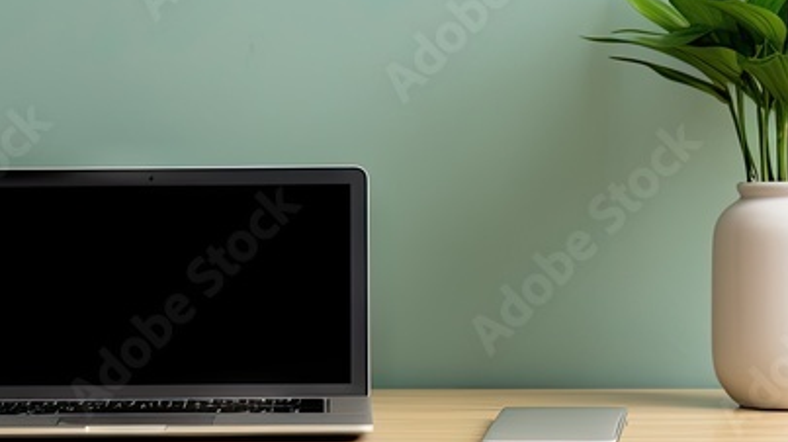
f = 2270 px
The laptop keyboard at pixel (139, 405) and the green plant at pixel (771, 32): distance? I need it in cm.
approximately 54.0 cm
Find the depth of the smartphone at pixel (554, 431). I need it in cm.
approximately 154.1 cm
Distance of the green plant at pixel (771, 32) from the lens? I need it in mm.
approximately 1683 mm
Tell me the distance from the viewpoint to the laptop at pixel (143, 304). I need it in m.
approximately 1.714 m
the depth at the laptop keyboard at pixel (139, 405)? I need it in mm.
approximately 1661 mm
